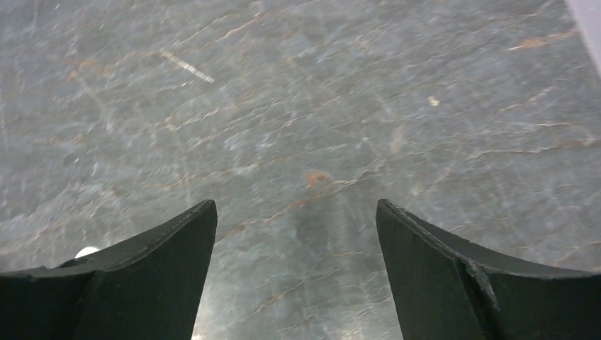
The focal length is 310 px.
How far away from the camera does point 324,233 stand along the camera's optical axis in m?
0.236

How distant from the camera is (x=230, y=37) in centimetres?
30.1

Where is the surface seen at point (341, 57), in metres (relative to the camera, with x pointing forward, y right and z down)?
(0.286, 0.040, -0.106)

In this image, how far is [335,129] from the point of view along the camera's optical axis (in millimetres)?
263

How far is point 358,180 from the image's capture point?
247 mm

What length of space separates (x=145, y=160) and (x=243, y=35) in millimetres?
151

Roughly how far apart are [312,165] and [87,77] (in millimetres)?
237

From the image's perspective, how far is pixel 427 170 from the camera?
24.7cm

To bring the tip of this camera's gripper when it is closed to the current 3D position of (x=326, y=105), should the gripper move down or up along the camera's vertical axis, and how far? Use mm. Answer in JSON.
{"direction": "up", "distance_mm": 74}

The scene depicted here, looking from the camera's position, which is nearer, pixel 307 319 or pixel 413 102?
pixel 307 319

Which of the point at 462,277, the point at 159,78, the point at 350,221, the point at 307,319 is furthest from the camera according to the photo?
the point at 159,78

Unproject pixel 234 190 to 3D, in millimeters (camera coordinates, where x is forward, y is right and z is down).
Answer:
(250, -52, 16)

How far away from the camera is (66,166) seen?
0.873ft

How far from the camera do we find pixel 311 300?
8.70 inches

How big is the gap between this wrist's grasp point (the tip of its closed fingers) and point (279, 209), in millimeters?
96

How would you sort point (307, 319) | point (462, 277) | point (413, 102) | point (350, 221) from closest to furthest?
point (462, 277)
point (307, 319)
point (350, 221)
point (413, 102)

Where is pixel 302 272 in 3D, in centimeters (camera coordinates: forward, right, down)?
(22.7, 0.2, 7.5)

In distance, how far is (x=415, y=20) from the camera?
29.6cm

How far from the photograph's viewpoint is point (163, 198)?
25.2 centimetres

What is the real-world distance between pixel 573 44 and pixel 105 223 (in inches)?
17.28

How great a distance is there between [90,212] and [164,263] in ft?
0.677

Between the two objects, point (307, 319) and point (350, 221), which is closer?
point (307, 319)

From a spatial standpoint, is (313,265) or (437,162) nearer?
(313,265)

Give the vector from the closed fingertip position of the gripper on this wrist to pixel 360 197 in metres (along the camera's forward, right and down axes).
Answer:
(0.094, 0.050, 0.005)

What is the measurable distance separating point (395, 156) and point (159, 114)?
0.212 metres

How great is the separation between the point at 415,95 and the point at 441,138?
4.5 centimetres

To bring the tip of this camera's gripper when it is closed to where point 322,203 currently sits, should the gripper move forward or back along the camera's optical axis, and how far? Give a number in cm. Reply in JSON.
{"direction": "forward", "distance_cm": 9.4}
